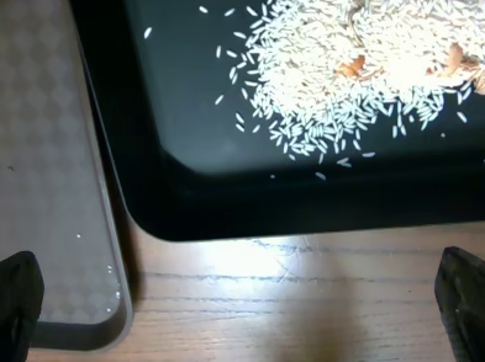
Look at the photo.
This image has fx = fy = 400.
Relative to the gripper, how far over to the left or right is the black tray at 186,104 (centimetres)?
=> Left: 2.6cm.
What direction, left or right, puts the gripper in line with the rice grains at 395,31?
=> Right.
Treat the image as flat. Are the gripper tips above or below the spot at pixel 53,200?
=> Below.
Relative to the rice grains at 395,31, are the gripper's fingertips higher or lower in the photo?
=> Lower.
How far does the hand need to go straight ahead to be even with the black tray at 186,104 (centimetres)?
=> 14.6cm.
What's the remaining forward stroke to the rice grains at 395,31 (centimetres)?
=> 12.7cm.
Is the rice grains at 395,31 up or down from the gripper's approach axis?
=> Up.
